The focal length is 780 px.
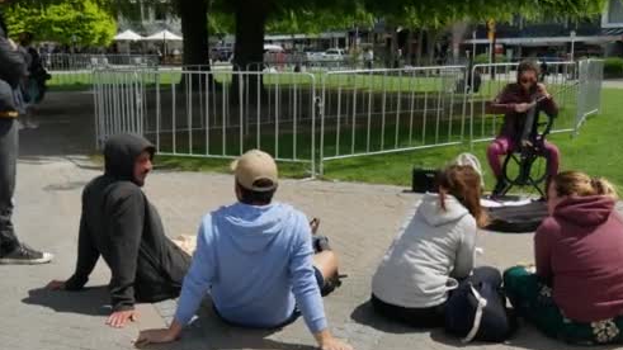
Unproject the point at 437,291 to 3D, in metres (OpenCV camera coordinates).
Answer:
(0.72, 0.67, 4.46)

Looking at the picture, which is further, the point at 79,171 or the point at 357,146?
the point at 357,146

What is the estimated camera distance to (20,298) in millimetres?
5123

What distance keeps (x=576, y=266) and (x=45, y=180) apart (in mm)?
7051

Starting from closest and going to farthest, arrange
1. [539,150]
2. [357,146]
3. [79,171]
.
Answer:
[539,150], [79,171], [357,146]

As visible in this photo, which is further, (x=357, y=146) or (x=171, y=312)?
(x=357, y=146)

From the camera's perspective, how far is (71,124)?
1569 centimetres

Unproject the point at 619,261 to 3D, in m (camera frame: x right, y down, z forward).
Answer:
(1.67, 0.47, 4.21)

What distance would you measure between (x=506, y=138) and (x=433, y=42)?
37.5 m

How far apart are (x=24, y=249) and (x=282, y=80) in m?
7.43

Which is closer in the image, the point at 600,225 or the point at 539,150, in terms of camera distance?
the point at 600,225

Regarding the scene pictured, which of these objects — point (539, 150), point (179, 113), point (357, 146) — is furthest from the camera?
point (179, 113)

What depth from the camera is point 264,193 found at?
4181 millimetres

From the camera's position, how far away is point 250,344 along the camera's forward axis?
4404 millimetres

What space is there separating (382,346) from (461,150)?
7.81m

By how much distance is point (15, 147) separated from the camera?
5.63 meters

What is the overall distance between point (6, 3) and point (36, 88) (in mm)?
1852

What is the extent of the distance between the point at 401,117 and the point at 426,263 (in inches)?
431

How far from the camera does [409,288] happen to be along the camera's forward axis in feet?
14.8

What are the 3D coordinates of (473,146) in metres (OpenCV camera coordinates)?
(2.54, -0.45, 12.12)

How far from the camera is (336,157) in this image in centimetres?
1046

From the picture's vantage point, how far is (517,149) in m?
8.39

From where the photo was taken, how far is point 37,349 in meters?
4.30
